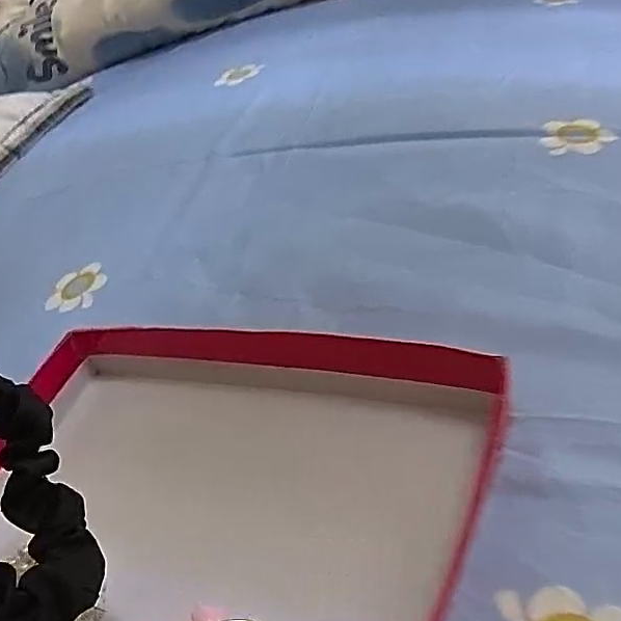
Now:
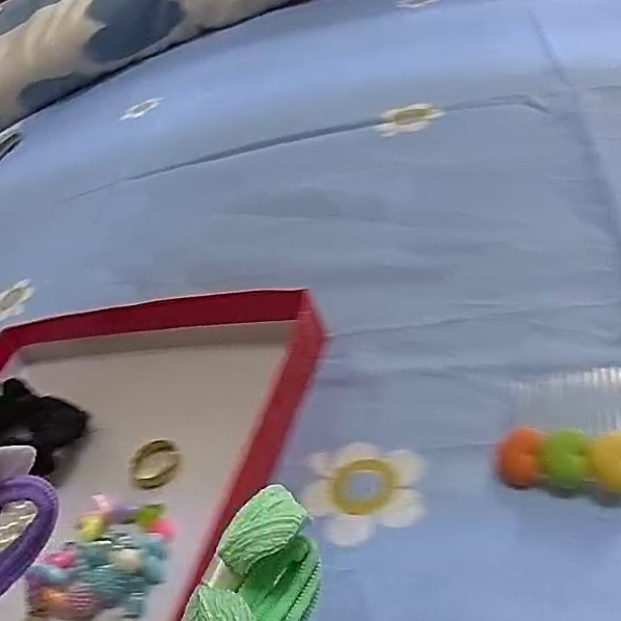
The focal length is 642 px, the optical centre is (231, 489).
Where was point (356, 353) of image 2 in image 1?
[548, 450]
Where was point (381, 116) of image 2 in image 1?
[543, 128]
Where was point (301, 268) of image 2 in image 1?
[471, 314]
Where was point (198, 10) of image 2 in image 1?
out of view
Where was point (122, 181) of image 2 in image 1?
[218, 157]
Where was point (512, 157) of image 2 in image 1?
out of view
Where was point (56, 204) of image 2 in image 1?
[136, 174]
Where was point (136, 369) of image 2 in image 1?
[249, 415]
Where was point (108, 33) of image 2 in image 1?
out of view
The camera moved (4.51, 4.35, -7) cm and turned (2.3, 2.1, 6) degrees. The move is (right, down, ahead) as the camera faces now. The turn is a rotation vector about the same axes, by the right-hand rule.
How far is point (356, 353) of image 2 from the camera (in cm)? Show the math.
Same point in image 1: (548, 450)
Lens distortion: too large to triangulate
Depth by eye ≈ 27.3 cm
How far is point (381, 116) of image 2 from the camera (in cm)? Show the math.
Same point in image 1: (543, 128)
Lens distortion: too large to triangulate
Depth by eye ≈ 38.8 cm
